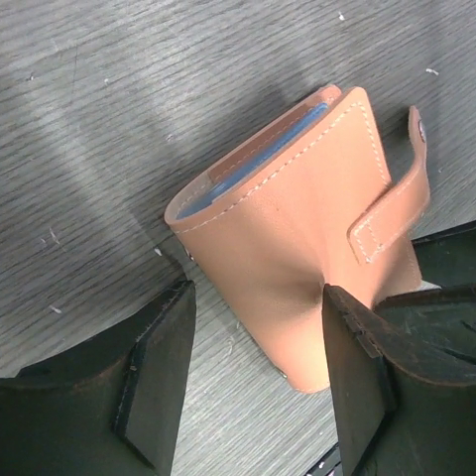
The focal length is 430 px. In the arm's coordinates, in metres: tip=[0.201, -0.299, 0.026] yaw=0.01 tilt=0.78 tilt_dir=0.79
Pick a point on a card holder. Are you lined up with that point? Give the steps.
Card holder: at (291, 220)
Where the gripper would land if lowered straight down: (254, 291)
Error right in the picture ≈ 0.004 m
Error up in the picture ≈ 0.028 m
Picture right, in the arm's axes = (cos(yaw), sin(yaw)) = (cos(0.01), sin(0.01)) = (1.000, 0.010)
Picture up, in the arm's axes = (-sin(yaw), cos(yaw)) = (-0.010, 1.000)
Move = error right · picture right + error up · picture up = 0.004 · (1.000, 0.010) + 0.028 · (-0.010, 1.000) = (0.004, 0.028) m
Target = tip + move = (0.201, -0.299) + (0.004, 0.028) = (0.205, -0.271) m
Distance to move = √(0.004² + 0.028²) = 0.028 m
Lined up (within 0.02 m)? 0.028 ≥ 0.02, so no
